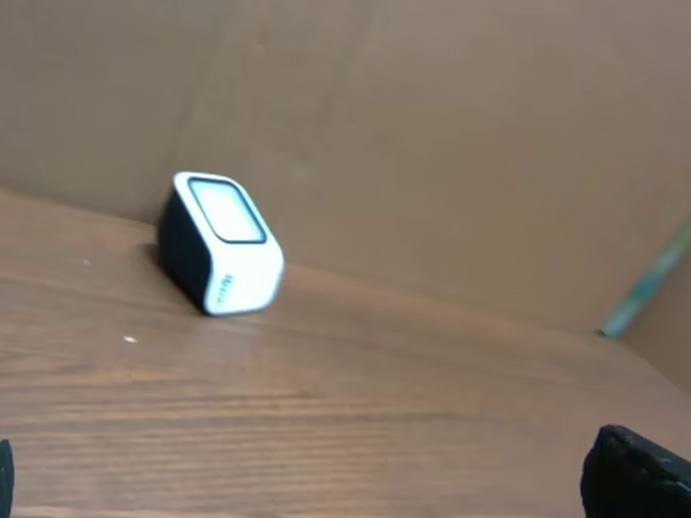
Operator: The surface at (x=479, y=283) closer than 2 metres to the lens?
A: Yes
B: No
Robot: A
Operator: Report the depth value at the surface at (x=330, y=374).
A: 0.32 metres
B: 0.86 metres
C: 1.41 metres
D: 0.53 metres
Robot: D
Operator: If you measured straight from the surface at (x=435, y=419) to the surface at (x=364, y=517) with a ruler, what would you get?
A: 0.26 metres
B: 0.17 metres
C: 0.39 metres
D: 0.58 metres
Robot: B
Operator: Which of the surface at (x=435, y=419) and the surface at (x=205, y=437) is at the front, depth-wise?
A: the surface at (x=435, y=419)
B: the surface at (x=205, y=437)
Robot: B
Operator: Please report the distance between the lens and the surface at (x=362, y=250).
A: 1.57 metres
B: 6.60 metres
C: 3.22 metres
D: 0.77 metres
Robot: D
